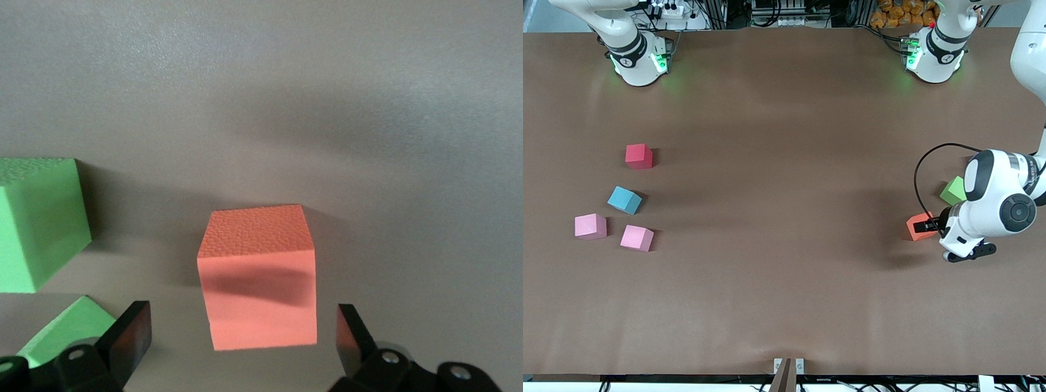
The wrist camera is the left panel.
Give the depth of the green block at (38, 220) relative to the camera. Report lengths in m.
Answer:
I'd estimate 0.168 meters.
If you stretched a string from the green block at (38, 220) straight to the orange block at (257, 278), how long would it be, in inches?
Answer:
Roughly 4.8 inches in a straight line.
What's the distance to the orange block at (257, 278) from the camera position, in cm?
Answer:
About 16.4 centimeters.
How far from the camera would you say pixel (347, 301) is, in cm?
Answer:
Close to 24.2 centimeters.
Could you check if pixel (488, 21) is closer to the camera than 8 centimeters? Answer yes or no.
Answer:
No.
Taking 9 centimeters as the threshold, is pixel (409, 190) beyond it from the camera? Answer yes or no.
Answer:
Yes.
